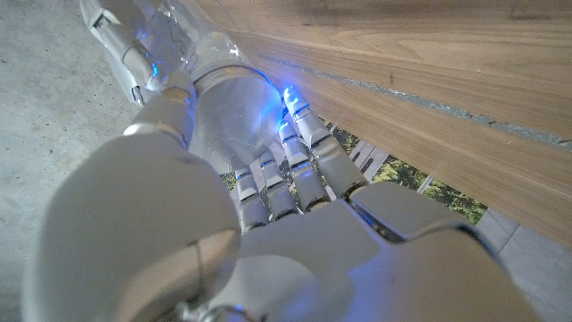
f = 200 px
The image puts the spot at pixel (496, 182) at a depth of 337 mm.
The spot at pixel (496, 182) and the spot at pixel (256, 31) sit about 615 mm from each other.
From the viewpoint of this photo, the spot at pixel (325, 58) is 417 mm away.
Between the spot at pixel (325, 58) and the spot at pixel (407, 30), the distance is 197 mm.
The spot at pixel (88, 76) sits 761 mm from the camera.
The distance from the camera to the spot at pixel (520, 81) comes out to 197 mm.
As the crow flies, the spot at pixel (88, 76) to the spot at pixel (475, 163) is 1181 mm.
